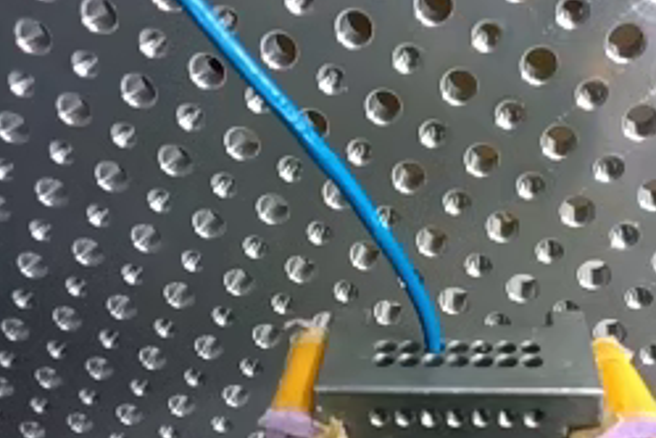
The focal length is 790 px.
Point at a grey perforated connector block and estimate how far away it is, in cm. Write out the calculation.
Position in the image: (493, 391)
Edge pixels: (316, 391), (595, 375)
Size in pixels = sqrt((595 - 316)^2 + (391 - 375)^2) = 279 px
Physical size: about 3.9 cm
Distance = focal length * physical size / size in pixels = 790 * 3.9 / 279 = 11.0 cm
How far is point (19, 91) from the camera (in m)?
0.21
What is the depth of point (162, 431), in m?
0.27
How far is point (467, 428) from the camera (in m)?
0.11
